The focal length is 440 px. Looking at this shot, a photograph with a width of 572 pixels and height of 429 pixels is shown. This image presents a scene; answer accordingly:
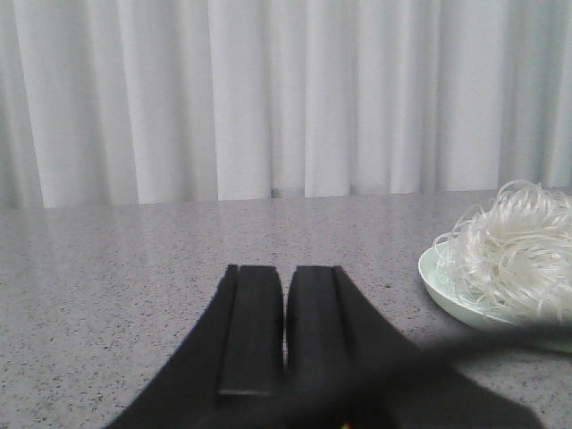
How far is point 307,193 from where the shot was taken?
73.4cm

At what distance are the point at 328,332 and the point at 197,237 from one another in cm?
48.5

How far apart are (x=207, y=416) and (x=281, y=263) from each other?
401 millimetres

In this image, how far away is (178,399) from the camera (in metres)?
0.064

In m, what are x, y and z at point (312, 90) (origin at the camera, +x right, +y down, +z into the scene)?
(0.040, -0.163, 0.688)

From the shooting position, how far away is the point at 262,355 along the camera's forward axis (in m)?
0.077

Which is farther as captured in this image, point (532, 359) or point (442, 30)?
point (442, 30)

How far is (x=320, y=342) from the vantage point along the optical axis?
0.268 ft

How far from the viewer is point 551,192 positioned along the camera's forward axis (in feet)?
2.275

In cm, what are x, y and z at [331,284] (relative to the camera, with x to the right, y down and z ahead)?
(1.0, 2.1, 10.3)

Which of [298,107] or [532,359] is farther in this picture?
[298,107]

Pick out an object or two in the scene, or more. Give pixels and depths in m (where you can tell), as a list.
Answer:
- plate (438, 284): 0.375 m
- blurred black cable (465, 343)

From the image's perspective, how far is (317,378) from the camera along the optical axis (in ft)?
0.236

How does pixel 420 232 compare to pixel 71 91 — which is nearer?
pixel 420 232

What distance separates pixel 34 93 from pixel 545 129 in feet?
2.711

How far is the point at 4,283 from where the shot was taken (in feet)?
1.445

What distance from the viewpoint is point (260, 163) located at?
0.730 meters

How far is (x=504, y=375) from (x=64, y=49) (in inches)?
28.61
